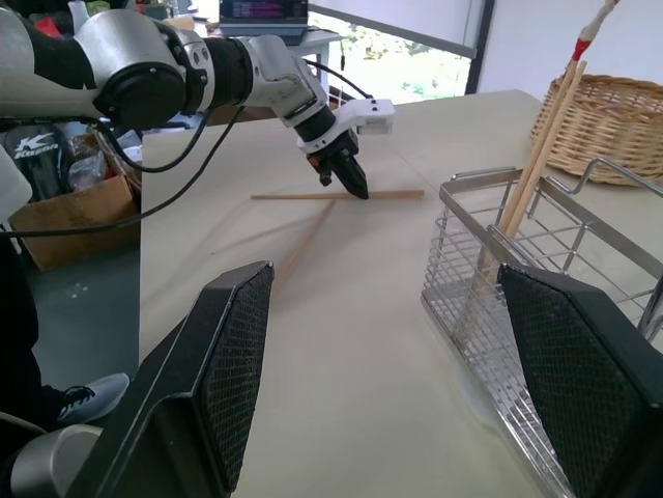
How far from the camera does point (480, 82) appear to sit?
1.173 meters

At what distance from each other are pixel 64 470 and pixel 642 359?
18.86 inches

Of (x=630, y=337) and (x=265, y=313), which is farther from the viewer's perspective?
(x=265, y=313)

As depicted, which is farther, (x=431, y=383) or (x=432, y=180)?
(x=432, y=180)

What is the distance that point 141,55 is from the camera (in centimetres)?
29.5

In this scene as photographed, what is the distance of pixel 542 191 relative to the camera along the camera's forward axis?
1.021ft

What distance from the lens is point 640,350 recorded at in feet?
0.203

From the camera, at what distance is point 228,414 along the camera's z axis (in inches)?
2.62

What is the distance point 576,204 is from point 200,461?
0.303 m

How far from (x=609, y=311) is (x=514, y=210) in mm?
263

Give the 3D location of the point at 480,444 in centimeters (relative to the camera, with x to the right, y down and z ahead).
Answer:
(11.5, 14.6, 30.1)

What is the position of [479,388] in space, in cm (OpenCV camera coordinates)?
(12.4, 11.4, 33.0)

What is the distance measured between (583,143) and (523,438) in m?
0.441

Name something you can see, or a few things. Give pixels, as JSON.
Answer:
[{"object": "cardboard box", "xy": [58, 202]}]

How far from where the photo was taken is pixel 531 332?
8.5 cm

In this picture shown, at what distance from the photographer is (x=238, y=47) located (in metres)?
0.373

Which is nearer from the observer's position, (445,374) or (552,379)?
(552,379)

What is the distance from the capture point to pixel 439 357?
1.191 ft
